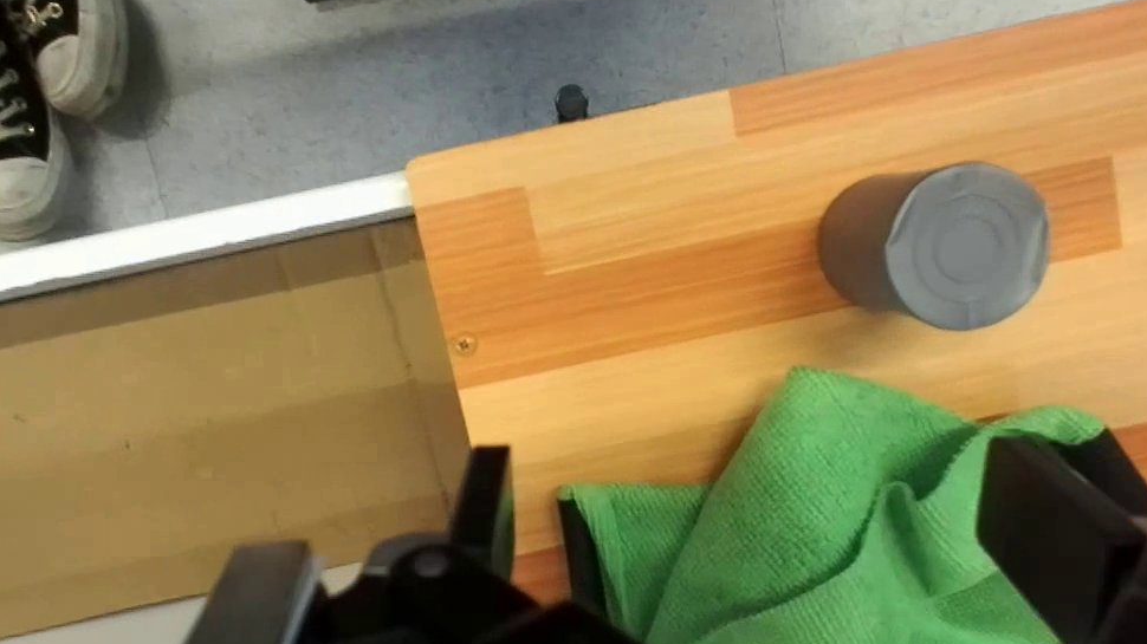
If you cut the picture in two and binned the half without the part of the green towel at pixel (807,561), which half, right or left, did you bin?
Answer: left
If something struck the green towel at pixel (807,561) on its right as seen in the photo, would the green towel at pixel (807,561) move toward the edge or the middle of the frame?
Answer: the middle
